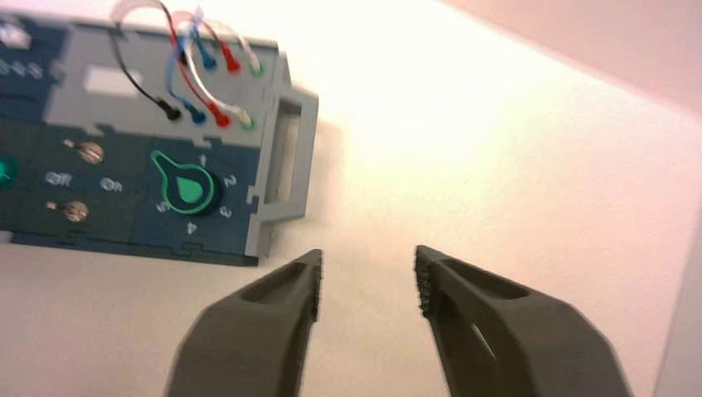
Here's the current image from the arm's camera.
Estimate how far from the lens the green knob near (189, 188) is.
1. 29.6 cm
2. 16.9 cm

1

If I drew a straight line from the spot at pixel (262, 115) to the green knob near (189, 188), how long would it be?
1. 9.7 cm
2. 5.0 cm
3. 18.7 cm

1

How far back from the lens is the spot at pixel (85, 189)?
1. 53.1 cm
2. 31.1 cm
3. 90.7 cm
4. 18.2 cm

2

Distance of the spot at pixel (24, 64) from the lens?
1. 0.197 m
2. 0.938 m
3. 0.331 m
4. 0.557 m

3

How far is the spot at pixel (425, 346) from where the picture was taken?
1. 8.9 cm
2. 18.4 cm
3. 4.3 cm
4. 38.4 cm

4

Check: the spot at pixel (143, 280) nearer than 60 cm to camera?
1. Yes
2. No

1

